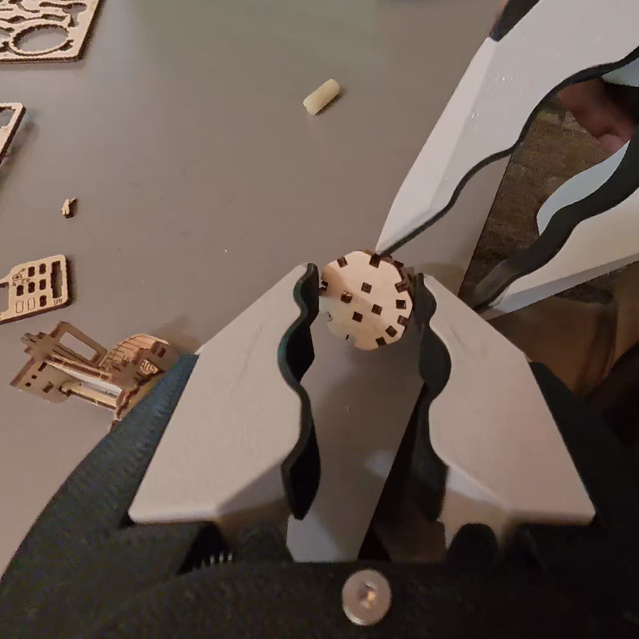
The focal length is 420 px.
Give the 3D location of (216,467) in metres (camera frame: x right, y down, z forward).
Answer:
(-0.016, 0.024, 0.073)

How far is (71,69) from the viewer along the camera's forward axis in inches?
11.26

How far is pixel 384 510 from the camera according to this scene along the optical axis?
5.99 inches

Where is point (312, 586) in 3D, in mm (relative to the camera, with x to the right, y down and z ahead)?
(0, 33, 52)

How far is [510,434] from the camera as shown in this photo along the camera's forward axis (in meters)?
0.072

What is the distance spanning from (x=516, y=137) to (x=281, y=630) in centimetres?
11.4

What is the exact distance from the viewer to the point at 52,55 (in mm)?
288

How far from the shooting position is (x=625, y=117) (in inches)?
5.41

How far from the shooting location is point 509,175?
3.885 ft

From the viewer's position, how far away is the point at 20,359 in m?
0.191

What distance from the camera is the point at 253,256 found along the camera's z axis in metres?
0.208

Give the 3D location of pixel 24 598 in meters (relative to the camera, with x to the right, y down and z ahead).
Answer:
(-0.037, 0.035, 0.060)

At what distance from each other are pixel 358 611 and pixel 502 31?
0.399ft

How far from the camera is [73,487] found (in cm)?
7.3

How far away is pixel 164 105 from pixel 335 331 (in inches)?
8.03
